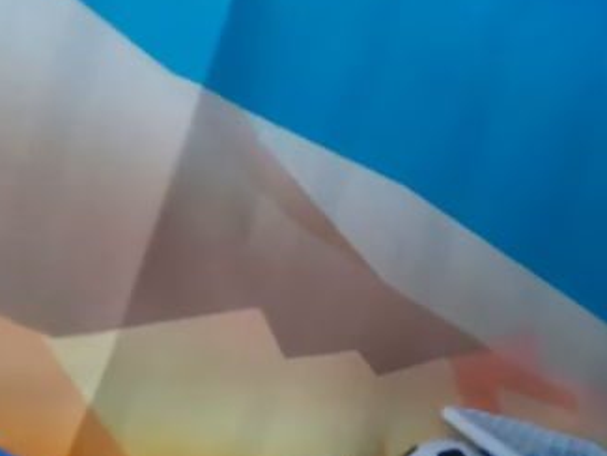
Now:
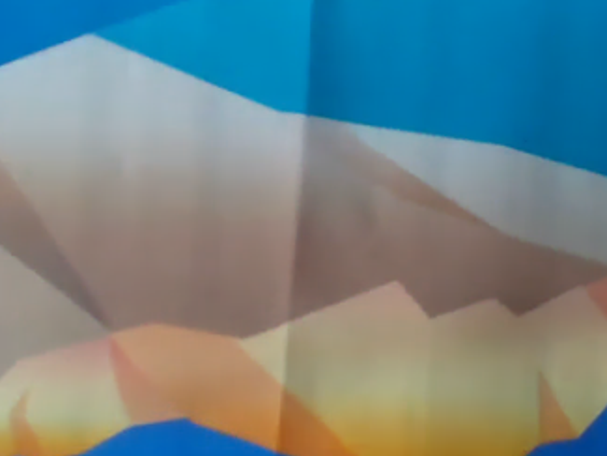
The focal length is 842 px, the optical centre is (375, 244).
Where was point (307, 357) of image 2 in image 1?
[128, 374]
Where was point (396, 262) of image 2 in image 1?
[262, 287]
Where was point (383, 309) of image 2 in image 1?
[235, 336]
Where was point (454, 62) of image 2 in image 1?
[381, 84]
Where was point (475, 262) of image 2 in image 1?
[346, 307]
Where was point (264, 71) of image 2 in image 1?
[165, 23]
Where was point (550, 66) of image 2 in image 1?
[474, 119]
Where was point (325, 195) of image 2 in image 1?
[201, 189]
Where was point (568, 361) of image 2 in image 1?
[413, 433]
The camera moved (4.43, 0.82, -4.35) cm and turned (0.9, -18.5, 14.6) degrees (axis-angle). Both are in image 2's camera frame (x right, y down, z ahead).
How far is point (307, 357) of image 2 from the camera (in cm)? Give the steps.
Match in image 1: (128, 374)
Lens distortion: small
Without the rotation = (128, 374) rotated by (-0.9, 18.5, -14.6) degrees = (444, 405)
Disparity in x = 444 - 307 = 137 px
Pixels from centre = 444 - 375 = 69 px
Depth = (focal length · move right - pixels from centre · move ahead) / disparity = (842 · 4.43 - 69 · (-4.35)) / 137 = (3730.06 - (-300.15)) / 137 = 4030.21 / 137 = 29.4 cm
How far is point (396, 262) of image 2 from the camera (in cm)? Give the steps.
Match in image 1: (262, 287)
Lens distortion: small
Without the rotation = (262, 287) rotated by (-0.9, 18.5, -14.6) degrees = (550, 293)
Disparity in x = 550 - 396 = 154 px
Pixels from centre = 550 - 375 = 175 px
Depth = (focal length · move right - pixels from centre · move ahead) / disparity = (842 · 4.43 - 175 · (-4.35)) / 154 = (3730.06 - (-761.25)) / 154 = 4491.31 / 154 = 29.2 cm
